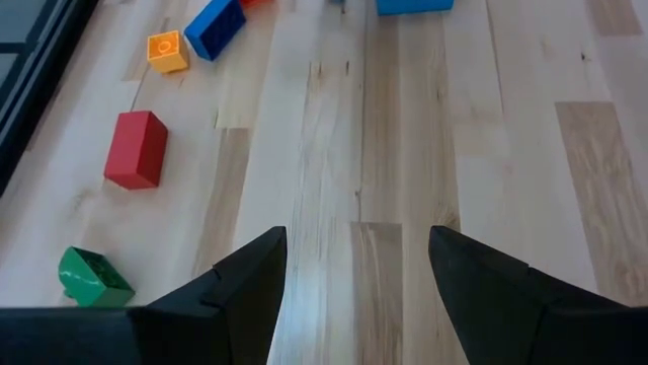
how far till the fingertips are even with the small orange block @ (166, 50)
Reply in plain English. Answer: The approach-axis offset between the TCP and the small orange block @ (166, 50) is 25.3 centimeters.
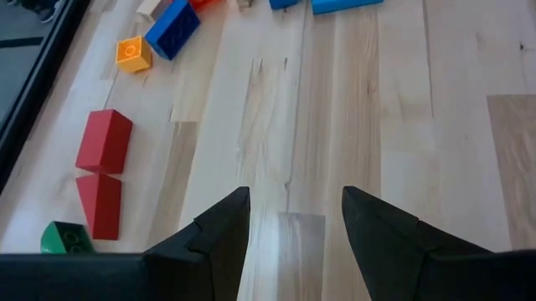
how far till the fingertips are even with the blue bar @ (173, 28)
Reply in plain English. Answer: The approach-axis offset between the TCP and the blue bar @ (173, 28) is 24.2 centimeters.
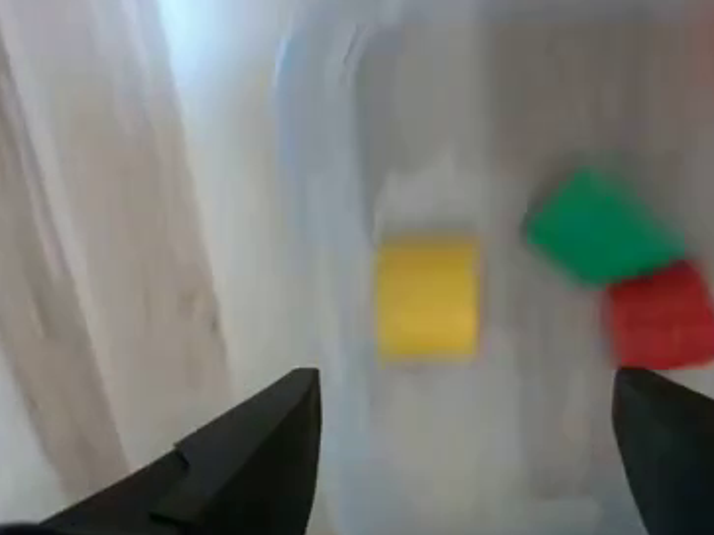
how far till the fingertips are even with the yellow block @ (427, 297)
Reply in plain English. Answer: The approach-axis offset between the TCP and the yellow block @ (427, 297) is 8.6 centimeters.
